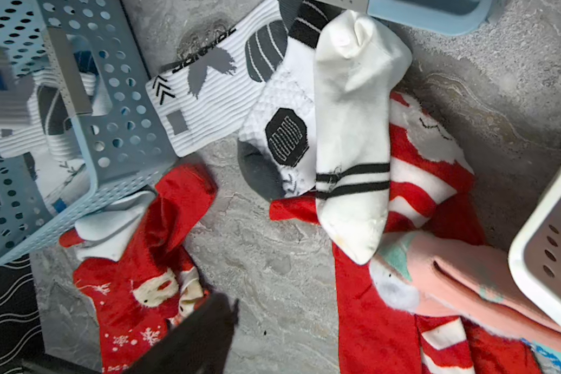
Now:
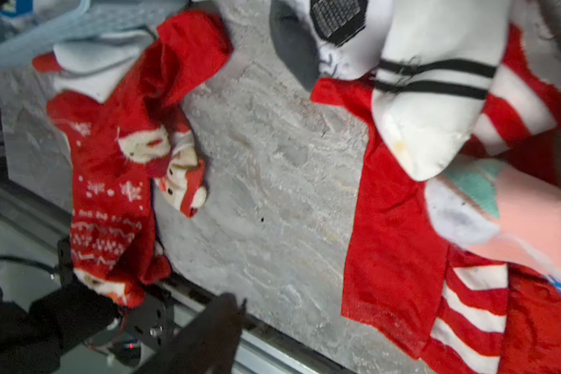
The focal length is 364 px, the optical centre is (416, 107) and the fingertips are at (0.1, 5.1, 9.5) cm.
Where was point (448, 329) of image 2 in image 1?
out of view
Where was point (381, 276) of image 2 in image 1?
[370, 359]
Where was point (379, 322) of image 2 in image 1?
out of view
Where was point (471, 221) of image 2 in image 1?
[398, 288]
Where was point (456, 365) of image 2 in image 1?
out of view
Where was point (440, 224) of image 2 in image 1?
[385, 297]
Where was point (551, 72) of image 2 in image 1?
[441, 151]
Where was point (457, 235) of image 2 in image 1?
[395, 302]
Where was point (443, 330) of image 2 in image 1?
out of view
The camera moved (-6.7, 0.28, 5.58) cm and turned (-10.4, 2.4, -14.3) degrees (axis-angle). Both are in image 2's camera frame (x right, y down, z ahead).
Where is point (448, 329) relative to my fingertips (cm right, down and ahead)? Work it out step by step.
Same point in image 1: out of view, so can't triangulate
Estimated depth ≈ 26.4 cm
Right of the camera ≈ 2.3 cm
Down from the camera ≈ 15.1 cm
From the fingertips = (right, down, depth) - fingertips = (2.3, 15.1, 26.4) - (0.1, 5.1, 9.5) = (2.2, 10.0, 16.9) cm
Between the fingers? no
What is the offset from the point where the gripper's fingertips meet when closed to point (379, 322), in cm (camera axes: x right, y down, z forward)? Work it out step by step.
Same point in image 1: out of view, so can't triangulate
Estimated depth ≈ 28.1 cm
Right of the camera ≈ -2.9 cm
Down from the camera ≈ 15.5 cm
From the fingertips = (right, down, depth) - fingertips = (-2.9, 15.5, 28.1) - (0.1, 5.1, 9.5) = (-3.0, 10.4, 18.6) cm
Between the fingers? no
